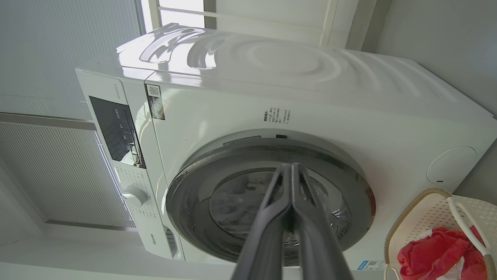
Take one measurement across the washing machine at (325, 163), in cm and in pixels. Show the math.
Actual size ~ 76.3 cm
Edges: (97, 130), (459, 183)
Size in the image = sqrt((459 - 97)**2 + (183 - 130)**2) = 366 px
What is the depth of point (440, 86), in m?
0.546
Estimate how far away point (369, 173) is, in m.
0.486
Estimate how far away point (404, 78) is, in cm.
55.3
